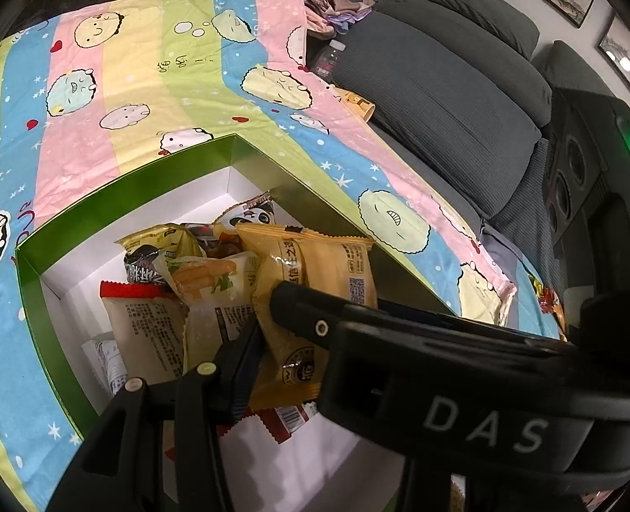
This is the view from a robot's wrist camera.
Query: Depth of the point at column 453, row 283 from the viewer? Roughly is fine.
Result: Around 0.31m.
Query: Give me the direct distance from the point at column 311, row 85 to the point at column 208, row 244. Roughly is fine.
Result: Estimated: 0.55m.
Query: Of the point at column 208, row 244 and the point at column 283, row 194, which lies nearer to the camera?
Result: Going with the point at column 208, row 244.
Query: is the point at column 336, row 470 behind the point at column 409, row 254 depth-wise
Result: No
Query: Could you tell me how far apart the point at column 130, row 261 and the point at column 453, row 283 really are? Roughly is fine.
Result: They're about 0.35m apart.
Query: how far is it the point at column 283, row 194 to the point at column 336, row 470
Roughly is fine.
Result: Looks like 0.21m.
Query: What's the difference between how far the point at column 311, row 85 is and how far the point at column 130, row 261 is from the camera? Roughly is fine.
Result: Looks like 0.38m.
